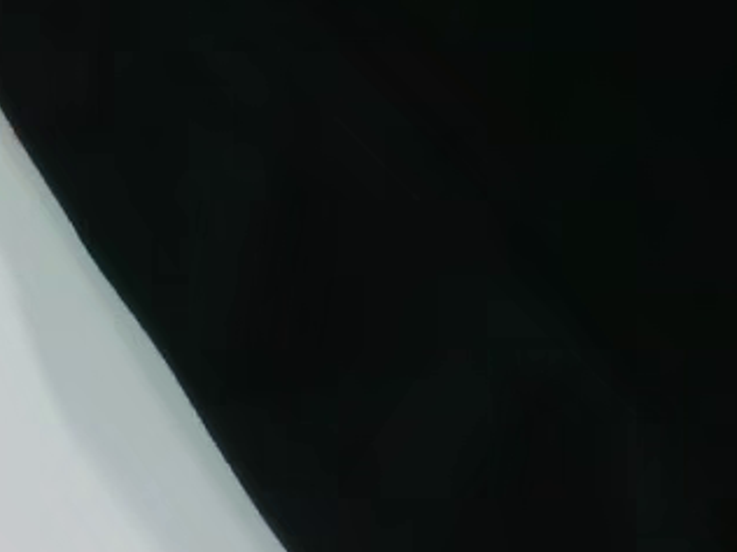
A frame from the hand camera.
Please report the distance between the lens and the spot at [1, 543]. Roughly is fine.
Approximately 8 inches.
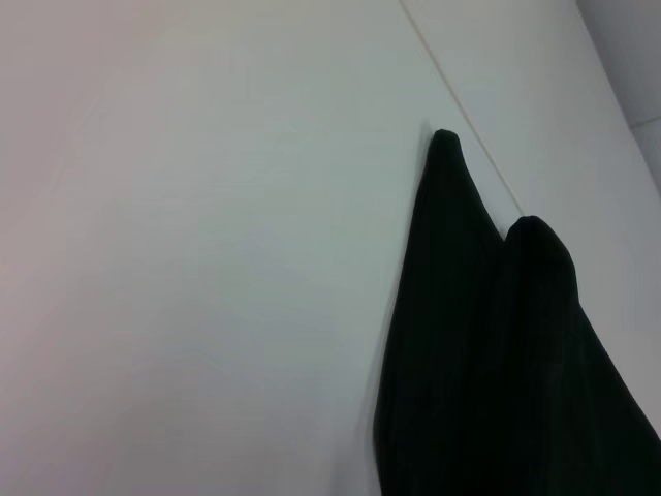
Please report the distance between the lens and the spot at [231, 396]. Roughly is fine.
Approximately 6 inches.
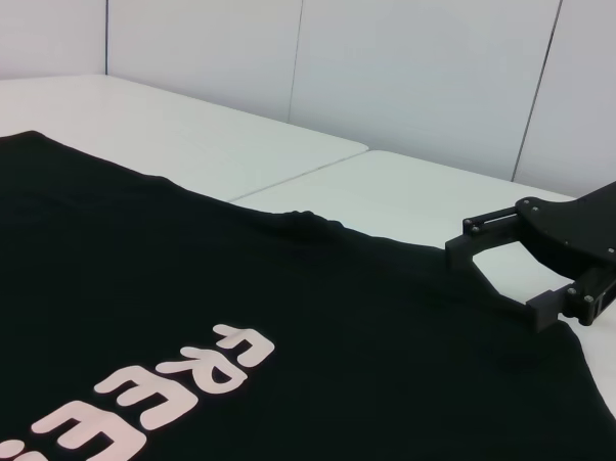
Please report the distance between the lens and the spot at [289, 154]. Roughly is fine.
Approximately 33 inches.
